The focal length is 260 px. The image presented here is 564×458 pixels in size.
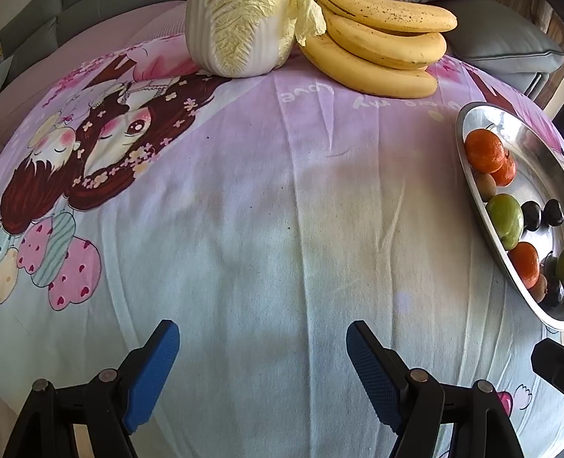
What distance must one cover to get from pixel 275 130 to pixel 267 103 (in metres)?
0.039

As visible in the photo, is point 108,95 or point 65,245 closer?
point 65,245

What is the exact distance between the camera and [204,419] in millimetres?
111

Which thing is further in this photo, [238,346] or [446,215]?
[446,215]

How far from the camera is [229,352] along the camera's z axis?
13.0 centimetres

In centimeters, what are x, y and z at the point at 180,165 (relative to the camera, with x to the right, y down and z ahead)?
(-8.0, -5.2, 18.9)

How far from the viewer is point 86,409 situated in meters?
0.042

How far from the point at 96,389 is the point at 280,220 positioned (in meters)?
0.138

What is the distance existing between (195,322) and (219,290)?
0.95 inches

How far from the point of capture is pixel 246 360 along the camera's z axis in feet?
0.419

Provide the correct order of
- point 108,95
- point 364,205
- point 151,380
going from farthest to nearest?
point 108,95
point 364,205
point 151,380

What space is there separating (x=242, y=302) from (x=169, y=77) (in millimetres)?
280

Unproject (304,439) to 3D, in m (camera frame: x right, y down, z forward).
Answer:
(0.015, 0.115, 0.106)

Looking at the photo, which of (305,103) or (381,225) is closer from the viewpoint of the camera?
(381,225)

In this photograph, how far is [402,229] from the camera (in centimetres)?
16.2

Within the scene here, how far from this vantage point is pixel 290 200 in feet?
0.565

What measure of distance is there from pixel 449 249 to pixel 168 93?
30.6 centimetres

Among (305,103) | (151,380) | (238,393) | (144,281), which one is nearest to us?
(151,380)

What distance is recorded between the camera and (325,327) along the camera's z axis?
13.5cm

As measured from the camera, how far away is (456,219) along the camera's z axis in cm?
16.5

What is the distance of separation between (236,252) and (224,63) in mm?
193

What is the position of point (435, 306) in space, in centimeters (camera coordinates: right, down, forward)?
(10.0, 4.7, 13.7)

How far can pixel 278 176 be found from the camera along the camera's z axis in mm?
180
